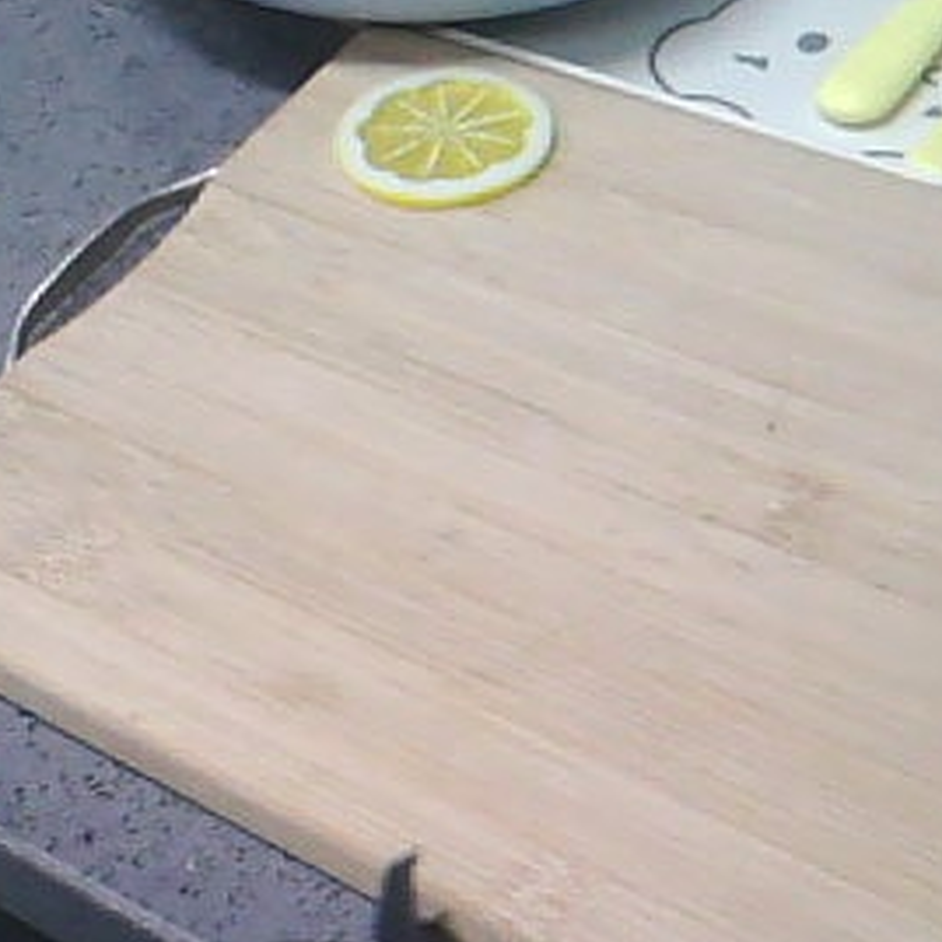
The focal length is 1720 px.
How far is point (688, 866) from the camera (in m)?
0.33
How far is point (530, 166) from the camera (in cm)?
45.4
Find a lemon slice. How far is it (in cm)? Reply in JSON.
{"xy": [439, 134], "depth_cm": 46.6}
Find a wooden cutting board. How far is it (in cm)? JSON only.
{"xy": [870, 614], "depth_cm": 35.8}
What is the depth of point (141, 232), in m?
0.47
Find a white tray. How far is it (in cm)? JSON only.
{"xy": [730, 36], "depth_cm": 51.0}
